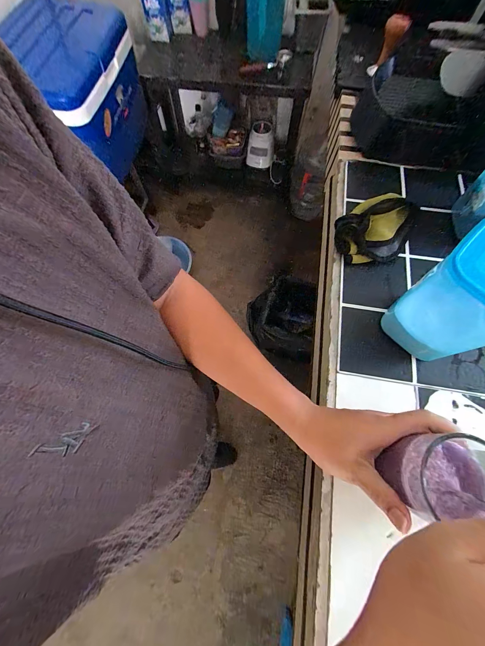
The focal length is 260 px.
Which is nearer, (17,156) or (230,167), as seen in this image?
(17,156)

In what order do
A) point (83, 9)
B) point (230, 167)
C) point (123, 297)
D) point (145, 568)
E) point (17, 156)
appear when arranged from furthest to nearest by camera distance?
point (230, 167), point (145, 568), point (83, 9), point (123, 297), point (17, 156)

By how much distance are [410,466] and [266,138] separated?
1.770m

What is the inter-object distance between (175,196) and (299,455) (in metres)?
1.678

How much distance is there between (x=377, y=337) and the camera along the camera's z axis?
360mm

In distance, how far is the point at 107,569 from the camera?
25.2cm

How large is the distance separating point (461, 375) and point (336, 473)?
0.227m

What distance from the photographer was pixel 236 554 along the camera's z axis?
106.9 centimetres

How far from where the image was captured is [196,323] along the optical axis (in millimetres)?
312

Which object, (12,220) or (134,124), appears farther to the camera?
(134,124)

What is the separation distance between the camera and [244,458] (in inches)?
47.87

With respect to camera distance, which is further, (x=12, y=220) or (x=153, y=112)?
(x=153, y=112)

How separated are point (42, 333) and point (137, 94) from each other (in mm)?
1482

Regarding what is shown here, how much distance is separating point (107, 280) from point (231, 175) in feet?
5.953

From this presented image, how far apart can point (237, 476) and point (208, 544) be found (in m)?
0.282

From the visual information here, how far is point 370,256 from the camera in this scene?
0.386 metres

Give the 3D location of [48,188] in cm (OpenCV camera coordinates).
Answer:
(-11.7, -8.1, 15.6)

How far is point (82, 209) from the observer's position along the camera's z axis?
17.3 cm

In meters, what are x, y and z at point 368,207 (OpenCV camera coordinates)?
(0.187, -0.171, 0.384)

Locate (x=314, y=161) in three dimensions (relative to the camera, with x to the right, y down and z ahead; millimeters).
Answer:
(388, -872, 1393)

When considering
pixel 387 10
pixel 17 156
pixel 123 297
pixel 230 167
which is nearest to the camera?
pixel 17 156

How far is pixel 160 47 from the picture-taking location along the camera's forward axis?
1234 mm

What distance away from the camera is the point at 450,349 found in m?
0.295
